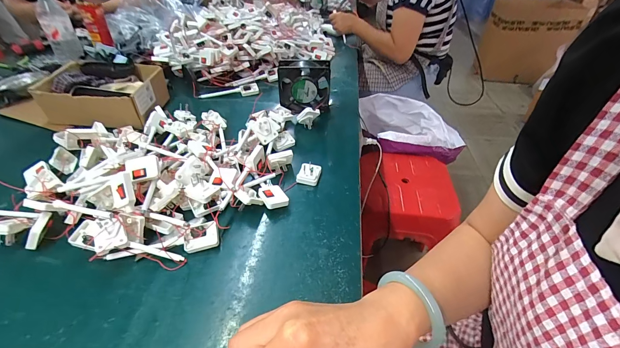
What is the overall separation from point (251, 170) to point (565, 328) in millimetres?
430

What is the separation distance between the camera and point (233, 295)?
376 millimetres

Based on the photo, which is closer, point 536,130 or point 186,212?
point 536,130

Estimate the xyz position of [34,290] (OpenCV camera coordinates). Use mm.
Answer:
(-353, 149, 382)

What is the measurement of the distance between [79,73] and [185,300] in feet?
2.002

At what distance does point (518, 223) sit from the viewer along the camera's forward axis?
235 millimetres

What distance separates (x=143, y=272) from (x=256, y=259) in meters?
0.152

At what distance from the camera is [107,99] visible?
0.614m

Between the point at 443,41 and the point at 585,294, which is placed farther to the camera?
the point at 443,41

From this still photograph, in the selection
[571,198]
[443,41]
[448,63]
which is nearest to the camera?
[571,198]

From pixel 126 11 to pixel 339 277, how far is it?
1100 mm

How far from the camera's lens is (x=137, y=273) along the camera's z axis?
403 mm

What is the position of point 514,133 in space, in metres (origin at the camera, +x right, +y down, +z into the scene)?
(1.334, -0.265, 1.945)

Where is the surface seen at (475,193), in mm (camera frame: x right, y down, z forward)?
(937, 113, 1686)

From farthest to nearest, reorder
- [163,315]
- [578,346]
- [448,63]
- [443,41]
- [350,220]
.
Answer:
[448,63], [443,41], [350,220], [163,315], [578,346]

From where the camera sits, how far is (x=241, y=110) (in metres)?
0.815

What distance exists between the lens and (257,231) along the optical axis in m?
0.454

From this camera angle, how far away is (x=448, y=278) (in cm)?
27.2

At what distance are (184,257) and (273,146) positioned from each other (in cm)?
27.4

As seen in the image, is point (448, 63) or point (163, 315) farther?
point (448, 63)

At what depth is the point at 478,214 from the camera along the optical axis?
0.350m

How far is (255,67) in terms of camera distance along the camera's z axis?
897mm

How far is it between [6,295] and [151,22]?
91.6cm
